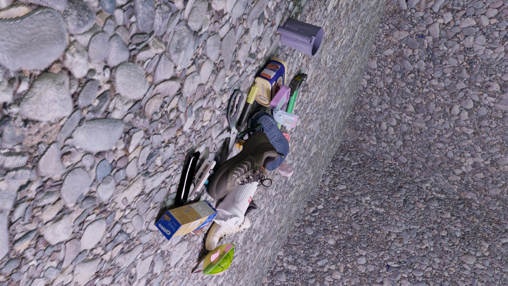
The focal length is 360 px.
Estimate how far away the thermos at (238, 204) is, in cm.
121.8
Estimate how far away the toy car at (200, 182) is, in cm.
93.2
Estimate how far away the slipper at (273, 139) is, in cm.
119.6
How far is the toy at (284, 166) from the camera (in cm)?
141.3
